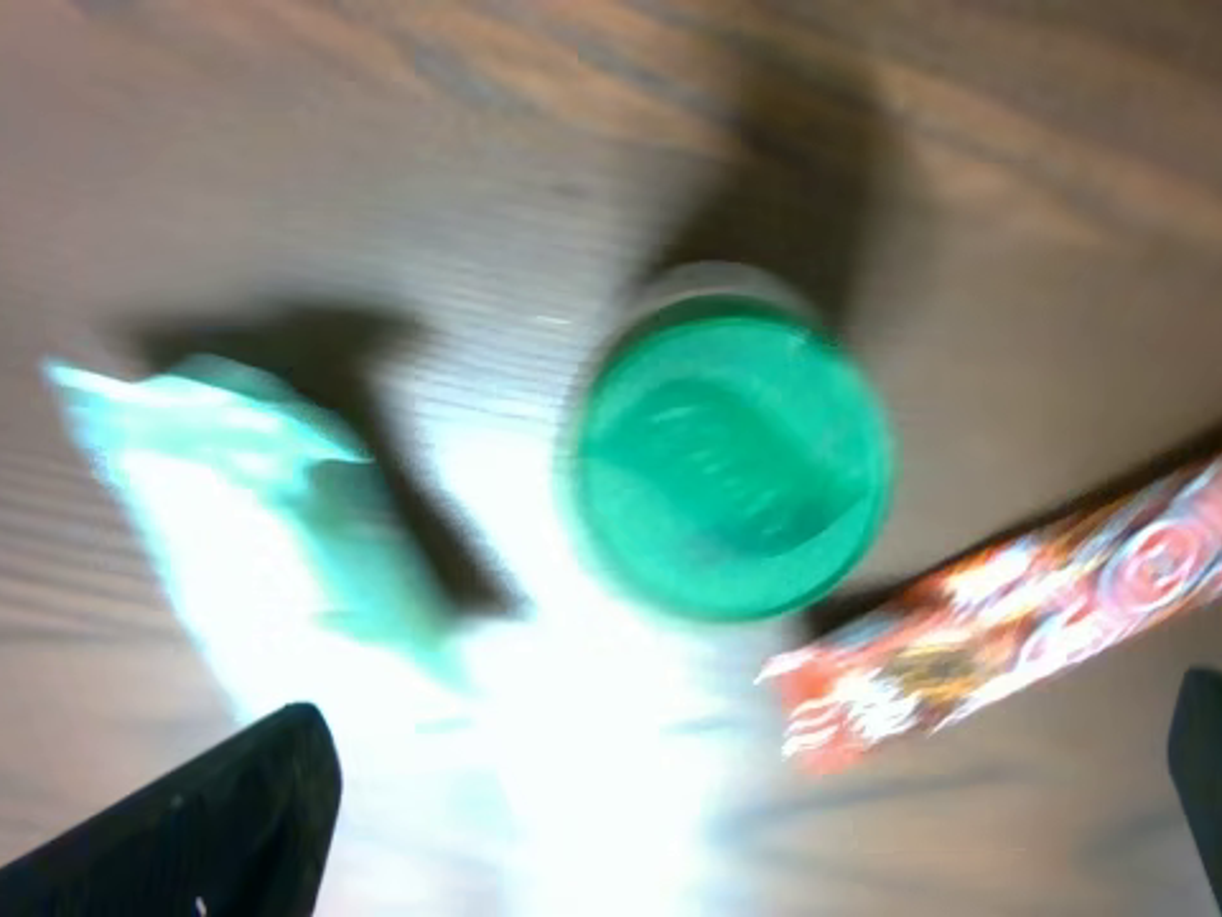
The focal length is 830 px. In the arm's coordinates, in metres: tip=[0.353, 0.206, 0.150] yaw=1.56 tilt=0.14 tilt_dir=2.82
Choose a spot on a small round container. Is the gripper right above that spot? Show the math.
Small round container: at (726, 480)
Spot straight below the gripper: (720, 541)
Error right in the image ≈ 0.001 m
Error up in the image ≈ 0.012 m
Image right, in the arm's axes = (cos(yaw), sin(yaw)) = (cos(1.56), sin(1.56)) = (0.011, 1.000)
Image up, in the arm's axes = (-sin(yaw), cos(yaw)) = (-1.000, 0.011)
Move = error right × image right + error up × image up = 0.001 × (0.011, 1.000) + 0.012 × (-1.000, 0.011) = (-0.012, 0.001) m
Target = tip + move = (0.353, 0.206) + (-0.012, 0.001) = (0.341, 0.207) m
Length of the move = √((-0.012)² + 0.001²) = 0.012 m
Lined up (within 0.02 m)? 0.012 < 0.02, so yes
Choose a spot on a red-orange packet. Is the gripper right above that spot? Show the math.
Red-orange packet: at (1022, 610)
Spot straight below the gripper: (720, 541)
Error right in the image ≈ 0.095 m
Error up in the image ≈ -0.060 m
Image right, in the arm's axes = (cos(yaw), sin(yaw)) = (cos(1.56), sin(1.56)) = (0.011, 1.000)
Image up, in the arm's axes = (-sin(yaw), cos(yaw)) = (-1.000, 0.011)
Move = error right × image right + error up × image up = 0.095 × (0.011, 1.000) + (-0.060) × (-1.000, 0.011) = (0.061, 0.094) m
Target = tip + move = (0.353, 0.206) + (0.061, 0.094) = (0.414, 0.300) m
Length of the move = √(0.061² + 0.094²) = 0.112 m
Lined up (within 0.02 m)? 0.112 ≥ 0.02, so no
